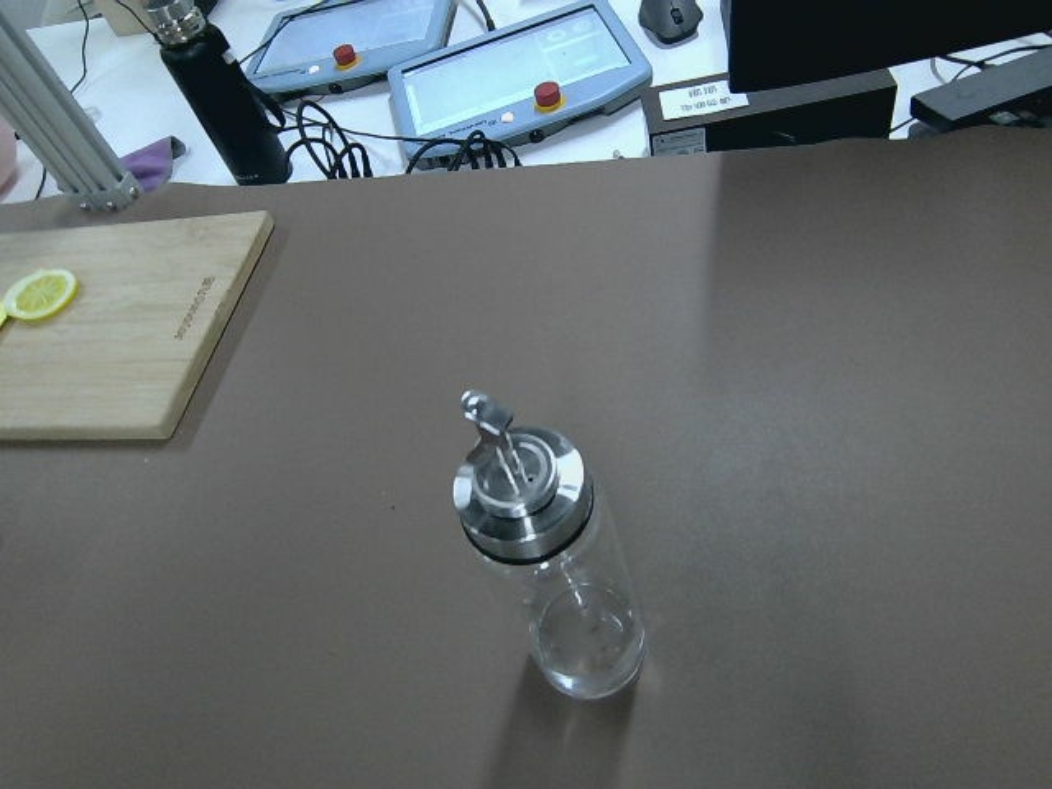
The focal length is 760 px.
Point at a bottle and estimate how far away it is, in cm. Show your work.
Position in the image: (209, 78)
Endpoints: (191, 105), (243, 74)
Apparent size = √((243 - 191)² + (105 - 74)²) = 61 px
Physical size ≈ 6.8 cm
Depth = focal length · physical size / apparent size = 760 · 6.8 / 61 = 84.7 cm
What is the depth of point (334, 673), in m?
0.427
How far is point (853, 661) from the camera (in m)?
0.374
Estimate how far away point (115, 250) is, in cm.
70.6
